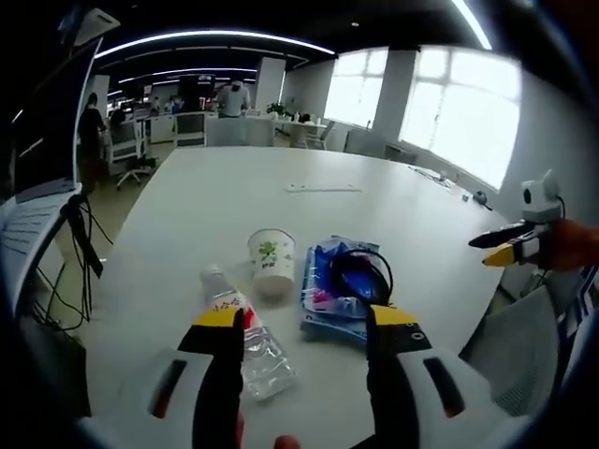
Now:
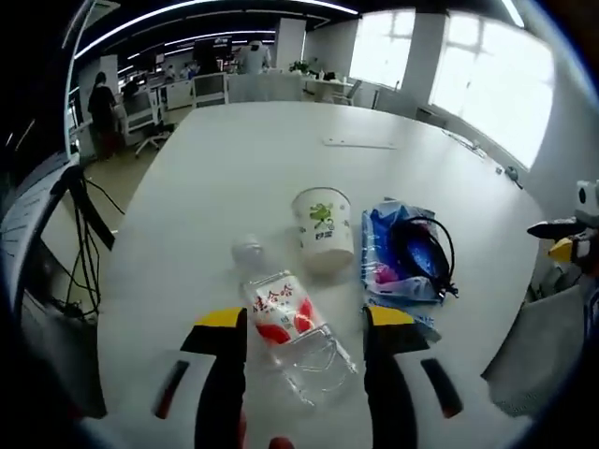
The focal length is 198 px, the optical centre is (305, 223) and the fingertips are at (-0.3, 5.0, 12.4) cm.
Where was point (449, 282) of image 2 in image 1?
[388, 302]
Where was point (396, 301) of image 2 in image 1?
[330, 318]
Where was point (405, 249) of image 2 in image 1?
[341, 276]
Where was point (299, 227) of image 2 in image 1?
[252, 260]
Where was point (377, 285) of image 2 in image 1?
[314, 305]
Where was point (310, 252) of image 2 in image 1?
[257, 278]
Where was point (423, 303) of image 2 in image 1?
[358, 320]
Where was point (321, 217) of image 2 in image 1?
[267, 252]
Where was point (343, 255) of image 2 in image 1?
[284, 281]
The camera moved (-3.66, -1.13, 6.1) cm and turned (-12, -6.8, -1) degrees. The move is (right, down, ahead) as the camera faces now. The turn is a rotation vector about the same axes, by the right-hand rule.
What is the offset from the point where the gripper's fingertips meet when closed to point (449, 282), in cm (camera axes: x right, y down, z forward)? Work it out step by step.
Match in image 1: (388, 302)
Lens distortion: too large to triangulate
Depth ≈ 19.0 cm
Right of the camera ≈ 17.9 cm
Down from the camera ≈ 7.5 cm
Offset = (right, down, depth) - fingertips = (17.9, 7.5, 19.0) - (-0.3, 5.0, 12.4) = (18.2, 2.5, 6.6) cm
If I closed now, would that point be between the fingertips? no
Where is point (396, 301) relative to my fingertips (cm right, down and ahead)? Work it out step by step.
Match in image 1: (330, 318)
Lens distortion: too large to triangulate
Depth ≈ 18.5 cm
Right of the camera ≈ 9.8 cm
Down from the camera ≈ 8.5 cm
Offset = (right, down, depth) - fingertips = (9.8, 8.5, 18.5) - (-0.3, 5.0, 12.4) = (10.1, 3.5, 6.1) cm
If I closed now, would that point be between the fingertips? no
